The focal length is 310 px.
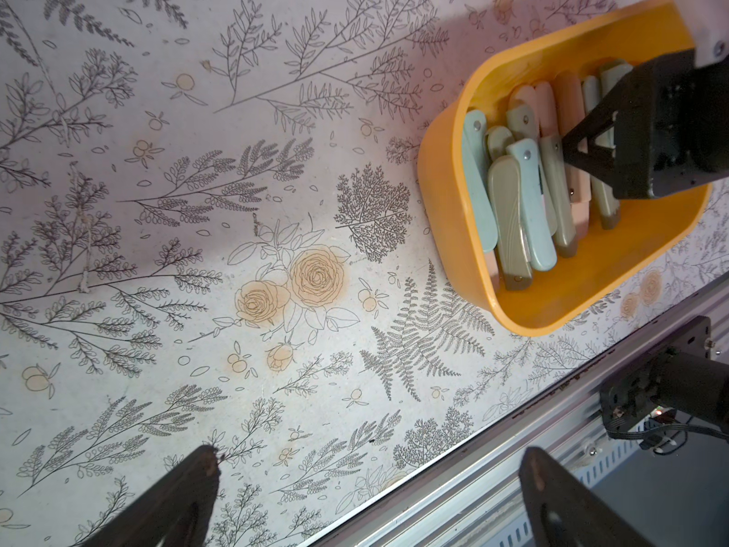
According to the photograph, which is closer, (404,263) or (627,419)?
(404,263)

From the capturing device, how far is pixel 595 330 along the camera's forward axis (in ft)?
1.051

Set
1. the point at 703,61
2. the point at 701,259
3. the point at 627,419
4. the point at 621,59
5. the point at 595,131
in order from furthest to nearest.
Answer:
the point at 701,259 → the point at 627,419 → the point at 621,59 → the point at 595,131 → the point at 703,61

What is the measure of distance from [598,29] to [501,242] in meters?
0.136

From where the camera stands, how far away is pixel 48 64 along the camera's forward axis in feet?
0.526

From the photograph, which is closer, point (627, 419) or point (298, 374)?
point (298, 374)

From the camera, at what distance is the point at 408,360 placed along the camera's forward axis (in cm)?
24.7

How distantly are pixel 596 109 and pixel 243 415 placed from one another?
310 mm

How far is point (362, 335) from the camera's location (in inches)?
9.11

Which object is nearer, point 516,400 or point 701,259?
point 516,400

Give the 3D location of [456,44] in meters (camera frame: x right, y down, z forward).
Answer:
(0.069, -0.159, 0.229)

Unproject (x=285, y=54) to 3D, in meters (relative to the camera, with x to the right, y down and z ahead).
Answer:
(-0.048, -0.125, 0.194)

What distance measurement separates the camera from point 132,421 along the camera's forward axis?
188 millimetres

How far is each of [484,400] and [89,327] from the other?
0.298 metres

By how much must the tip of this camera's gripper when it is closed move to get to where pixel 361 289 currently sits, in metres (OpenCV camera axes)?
(-0.006, -0.042, 0.133)

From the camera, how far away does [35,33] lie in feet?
0.518

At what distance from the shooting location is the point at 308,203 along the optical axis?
0.682 ft

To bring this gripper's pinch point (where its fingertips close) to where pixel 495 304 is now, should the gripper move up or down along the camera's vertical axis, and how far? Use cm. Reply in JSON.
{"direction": "up", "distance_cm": 3.5}

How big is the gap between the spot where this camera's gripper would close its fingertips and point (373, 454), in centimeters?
17.6

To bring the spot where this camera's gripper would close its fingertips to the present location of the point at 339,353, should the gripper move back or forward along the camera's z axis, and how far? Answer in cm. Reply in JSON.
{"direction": "forward", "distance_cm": 13.3}

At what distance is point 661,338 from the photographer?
35.7 cm

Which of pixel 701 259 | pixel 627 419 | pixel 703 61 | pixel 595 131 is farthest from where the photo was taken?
pixel 701 259

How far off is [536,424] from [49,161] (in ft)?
1.364

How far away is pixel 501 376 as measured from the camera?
28.3cm

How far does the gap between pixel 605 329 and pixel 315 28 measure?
1.254ft

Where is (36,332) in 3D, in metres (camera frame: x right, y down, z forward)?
(-0.175, 0.030, 0.169)

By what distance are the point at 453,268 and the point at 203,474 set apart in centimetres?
18.7
